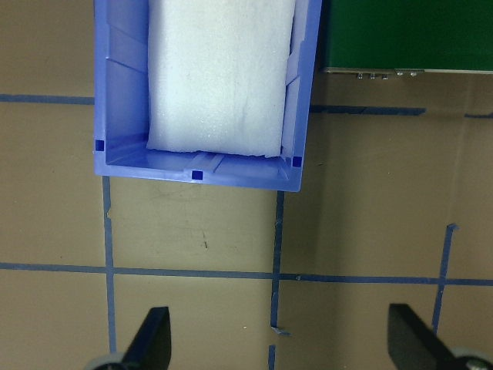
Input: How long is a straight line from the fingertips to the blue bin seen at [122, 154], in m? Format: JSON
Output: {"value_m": 0.280}
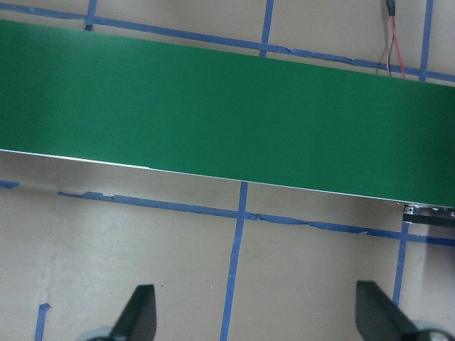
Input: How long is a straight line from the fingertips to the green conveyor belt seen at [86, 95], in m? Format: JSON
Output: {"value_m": 0.322}
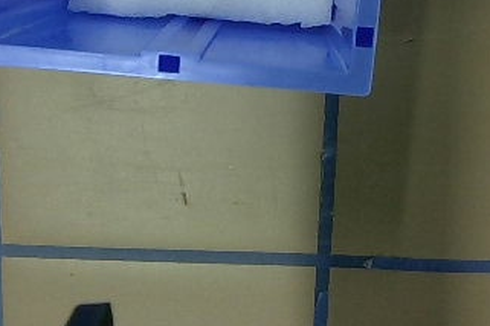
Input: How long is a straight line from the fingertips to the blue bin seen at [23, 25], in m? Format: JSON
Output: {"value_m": 0.282}
